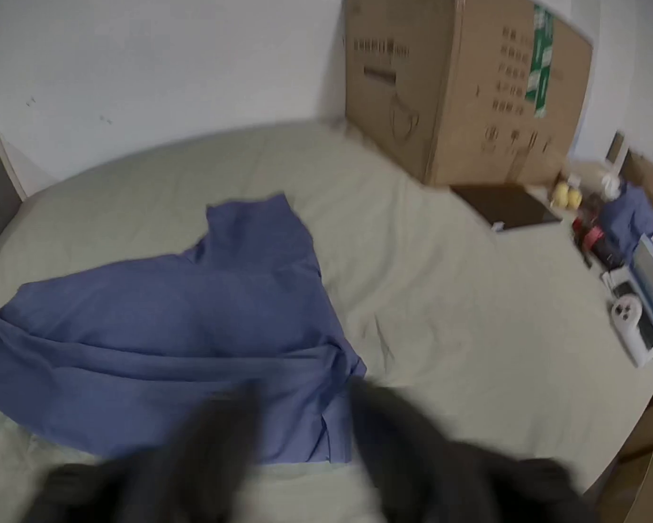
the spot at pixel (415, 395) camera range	10.0 inches
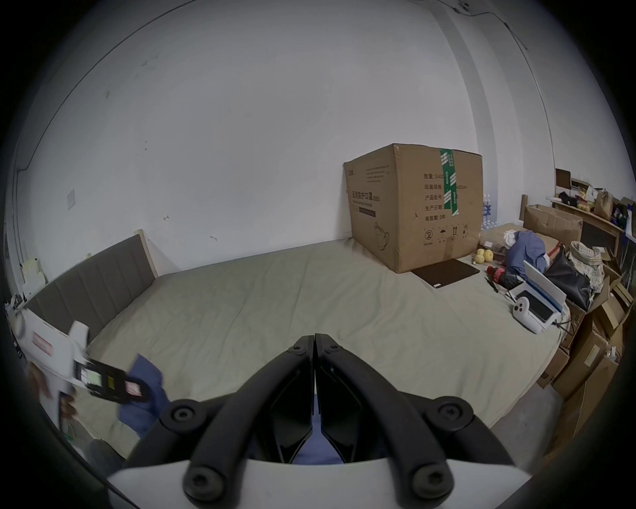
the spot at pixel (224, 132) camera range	36.1 inches
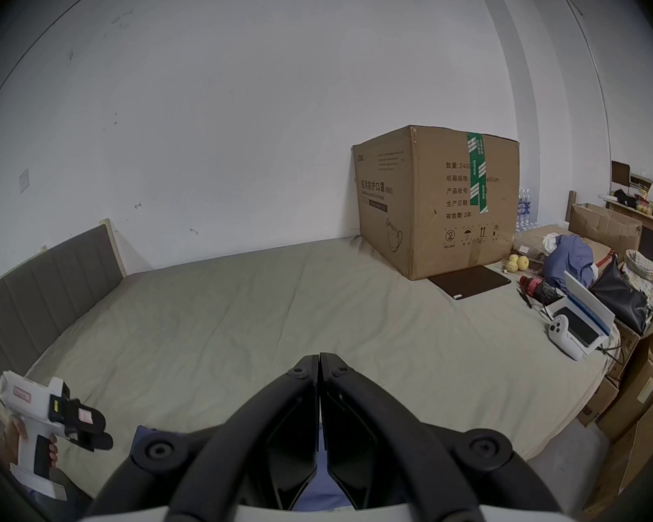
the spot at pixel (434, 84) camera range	39.7 inches
